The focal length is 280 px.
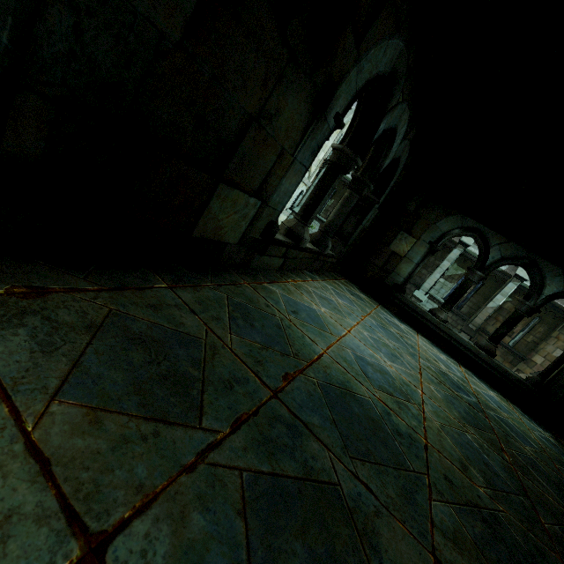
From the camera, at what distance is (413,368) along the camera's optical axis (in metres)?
3.19

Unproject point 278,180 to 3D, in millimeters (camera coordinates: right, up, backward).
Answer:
(-25, 823, -2281)

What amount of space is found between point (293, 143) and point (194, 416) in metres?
1.92

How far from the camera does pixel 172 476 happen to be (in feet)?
2.65

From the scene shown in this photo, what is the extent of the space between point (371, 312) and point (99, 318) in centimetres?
406

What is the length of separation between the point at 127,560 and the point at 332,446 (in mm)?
911

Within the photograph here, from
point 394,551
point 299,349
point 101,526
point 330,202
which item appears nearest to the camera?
point 101,526

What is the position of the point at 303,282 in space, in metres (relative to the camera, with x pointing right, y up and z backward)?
(0.28, -0.01, -3.64)

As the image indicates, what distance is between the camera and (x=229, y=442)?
1009 millimetres

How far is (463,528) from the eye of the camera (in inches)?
53.0

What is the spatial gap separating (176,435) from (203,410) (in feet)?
0.50

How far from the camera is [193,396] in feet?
3.58

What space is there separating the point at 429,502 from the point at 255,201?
6.94ft

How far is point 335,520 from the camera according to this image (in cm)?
99

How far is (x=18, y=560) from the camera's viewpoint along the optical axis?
0.53 metres

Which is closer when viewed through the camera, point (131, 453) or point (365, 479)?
point (131, 453)

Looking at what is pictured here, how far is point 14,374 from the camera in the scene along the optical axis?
2.61 ft

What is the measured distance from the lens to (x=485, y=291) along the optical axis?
18.2m

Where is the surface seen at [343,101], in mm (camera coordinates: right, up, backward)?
(492, 1447, -2264)

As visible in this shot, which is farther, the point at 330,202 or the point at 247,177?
the point at 330,202

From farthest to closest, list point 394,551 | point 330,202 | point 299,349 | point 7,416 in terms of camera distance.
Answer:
point 330,202
point 299,349
point 394,551
point 7,416

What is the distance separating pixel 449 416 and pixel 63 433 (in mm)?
2883

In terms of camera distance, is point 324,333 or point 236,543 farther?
point 324,333
